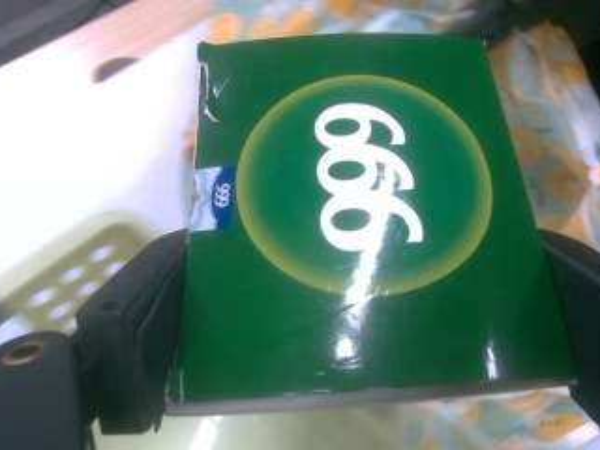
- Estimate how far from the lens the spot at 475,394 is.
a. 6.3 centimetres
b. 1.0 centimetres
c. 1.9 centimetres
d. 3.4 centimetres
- a.
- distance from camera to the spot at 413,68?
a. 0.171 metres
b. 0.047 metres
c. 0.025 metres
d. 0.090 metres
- d.
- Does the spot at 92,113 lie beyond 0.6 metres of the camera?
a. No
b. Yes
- a.
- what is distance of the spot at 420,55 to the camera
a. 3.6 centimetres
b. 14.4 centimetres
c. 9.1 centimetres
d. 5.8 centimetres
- c.
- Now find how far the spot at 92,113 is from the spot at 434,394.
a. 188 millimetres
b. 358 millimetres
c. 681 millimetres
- b.
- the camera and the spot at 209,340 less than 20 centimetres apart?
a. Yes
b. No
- a.
